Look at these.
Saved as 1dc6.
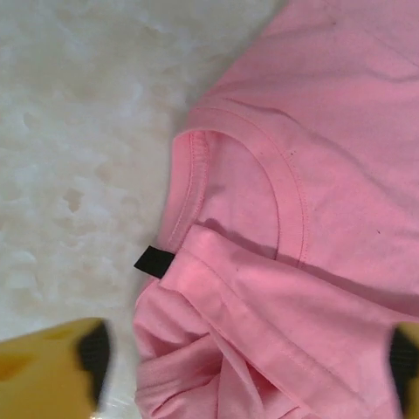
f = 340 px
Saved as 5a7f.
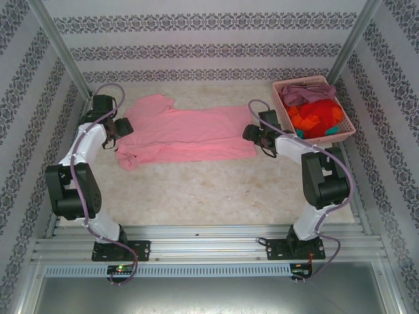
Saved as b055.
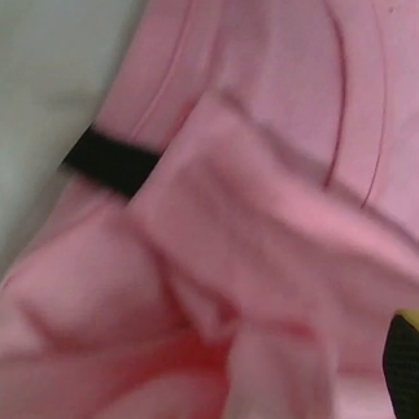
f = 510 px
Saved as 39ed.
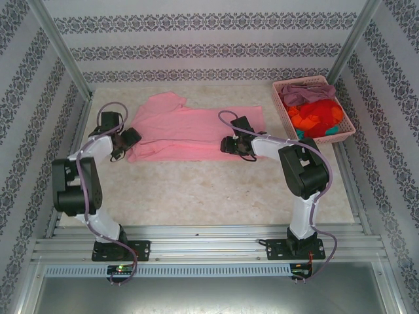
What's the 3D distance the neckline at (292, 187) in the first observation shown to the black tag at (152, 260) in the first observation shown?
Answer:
3.9 inches
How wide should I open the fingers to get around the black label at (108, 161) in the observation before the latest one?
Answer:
0.6 inches
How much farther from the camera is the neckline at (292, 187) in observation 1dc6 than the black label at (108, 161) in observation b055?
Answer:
3.2 inches
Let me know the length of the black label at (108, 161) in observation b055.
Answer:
0.9 inches
